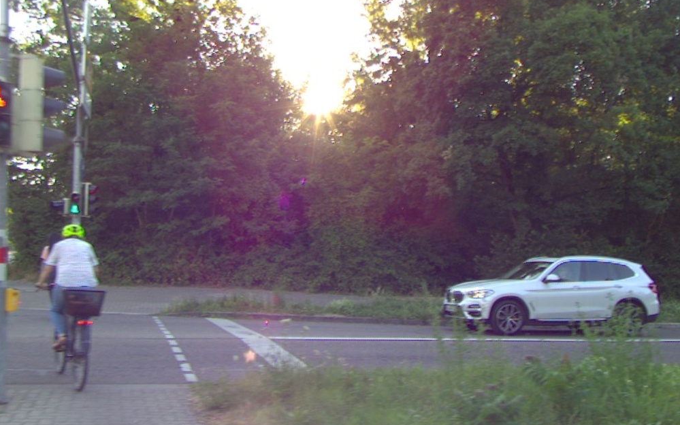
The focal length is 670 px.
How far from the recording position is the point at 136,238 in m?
25.7

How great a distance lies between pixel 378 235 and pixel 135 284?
1065cm

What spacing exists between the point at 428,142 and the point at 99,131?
1285 cm

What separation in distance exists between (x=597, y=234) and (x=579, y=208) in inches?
51.1

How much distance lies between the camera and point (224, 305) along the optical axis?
16099 mm

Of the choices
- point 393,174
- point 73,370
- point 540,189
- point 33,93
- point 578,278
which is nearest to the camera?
point 33,93

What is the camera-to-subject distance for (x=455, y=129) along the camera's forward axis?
2149cm

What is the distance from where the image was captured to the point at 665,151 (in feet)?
73.9

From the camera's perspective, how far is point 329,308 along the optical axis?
53.5 feet

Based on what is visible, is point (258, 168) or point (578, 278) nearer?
point (578, 278)

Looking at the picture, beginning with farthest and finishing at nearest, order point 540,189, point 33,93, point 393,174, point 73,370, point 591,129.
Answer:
point 393,174 > point 540,189 > point 591,129 > point 73,370 > point 33,93

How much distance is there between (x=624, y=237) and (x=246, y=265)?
13318mm

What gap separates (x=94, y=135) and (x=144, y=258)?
4.41 metres

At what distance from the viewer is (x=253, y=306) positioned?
16.2 metres

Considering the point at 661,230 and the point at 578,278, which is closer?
the point at 578,278

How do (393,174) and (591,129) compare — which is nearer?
(591,129)

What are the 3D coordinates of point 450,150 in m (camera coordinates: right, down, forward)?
(3.33, -1.78, 21.09)

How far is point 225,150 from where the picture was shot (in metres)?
22.4

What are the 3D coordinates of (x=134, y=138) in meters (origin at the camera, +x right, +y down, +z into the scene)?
(-6.74, -2.32, 21.66)

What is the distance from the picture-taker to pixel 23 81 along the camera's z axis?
5930 mm

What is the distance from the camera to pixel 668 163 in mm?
22713

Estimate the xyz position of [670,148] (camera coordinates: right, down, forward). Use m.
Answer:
(10.67, -1.92, 23.04)

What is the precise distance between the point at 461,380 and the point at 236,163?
1975 cm
